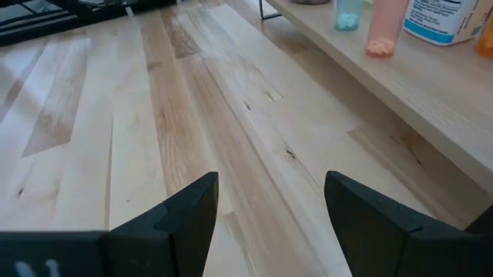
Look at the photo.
> From the fingertips, how far forward (along the gripper axis) is the teal bottle at 348,14?
approx. 0.167 m
> remaining gripper advance to the salmon bottle at 383,31?
approx. 0.116 m
> Please report the up or down distance, in the wrist camera image, between the gripper's pointing line and the teal bottle at 348,14.
up: 0.086 m
> You're looking through the wrist camera. How would you move to aim straight at the salmon bottle at 383,31?
right: 0.093 m / up: 0.068 m
